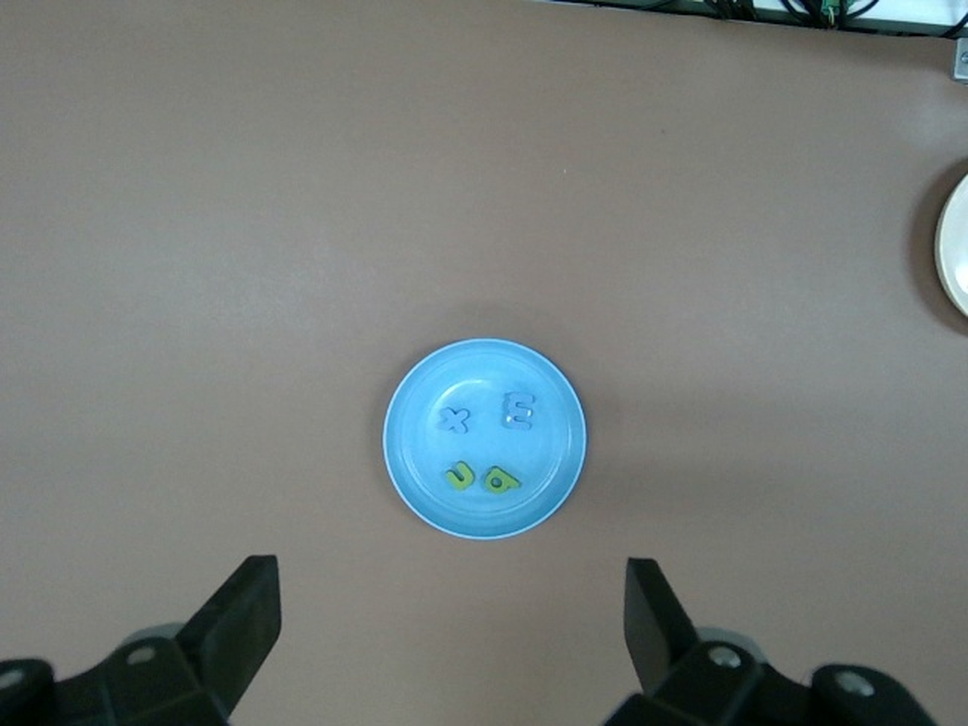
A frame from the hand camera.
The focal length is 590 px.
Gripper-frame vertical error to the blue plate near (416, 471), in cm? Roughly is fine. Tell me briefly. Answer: You'd move 8 centimetres down.
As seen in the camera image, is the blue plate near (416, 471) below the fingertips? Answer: No.
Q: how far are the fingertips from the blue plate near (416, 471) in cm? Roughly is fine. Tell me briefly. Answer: 44 centimetres in a straight line.
